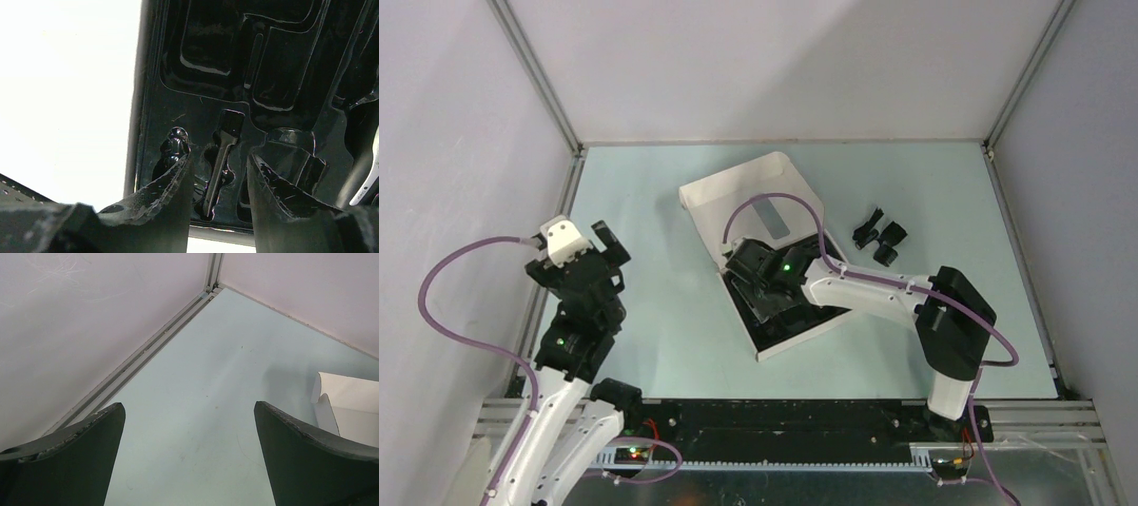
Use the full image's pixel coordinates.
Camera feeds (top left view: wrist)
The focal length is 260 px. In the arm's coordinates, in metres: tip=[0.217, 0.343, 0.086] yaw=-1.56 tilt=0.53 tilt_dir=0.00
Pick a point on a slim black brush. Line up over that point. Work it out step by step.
Slim black brush: pixel (222, 155)
Spot straight below the gripper: (220, 144)
Gap right in the picture ≈ 0.001 m
Gap up in the picture ≈ -0.007 m
Picture right, in the arm's axes = (cos(yaw), sin(yaw)) = (cos(-1.56), sin(-1.56)) = (0.011, -1.000)
Picture up, in the arm's axes = (-sin(yaw), cos(yaw)) = (1.000, 0.011)
Move = gap right × picture right + gap up × picture up = 0.001 × (0.011, -1.000) + (-0.007) × (1.000, 0.011) = (-0.007, -0.001) m
New position = tip + move = (0.217, 0.343) + (-0.007, -0.001) = (0.210, 0.342) m
Length of the move = √((-0.007)² + (-0.001)²) = 0.007 m
Already lined up (within 0.02 m)? 0.007 < 0.02, so yes
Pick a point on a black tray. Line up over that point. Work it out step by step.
Black tray: pixel (168, 113)
Spot straight below the gripper: (220, 144)
Gap right in the picture ≈ -0.032 m
Gap up in the picture ≈ 0.022 m
Picture right, in the arm's axes = (cos(yaw), sin(yaw)) = (cos(-1.56), sin(-1.56)) = (0.011, -1.000)
Picture up, in the arm's axes = (-sin(yaw), cos(yaw)) = (1.000, 0.011)
Move = gap right × picture right + gap up × picture up = -0.032 × (0.011, -1.000) + 0.022 × (1.000, 0.011) = (0.022, 0.032) m
New position = tip + move = (0.217, 0.343) + (0.022, 0.032) = (0.239, 0.375) m
Length of the move = √(0.022² + 0.032²) = 0.039 m
Already lined up (within 0.02 m)? 0.039 ≥ 0.02, so no
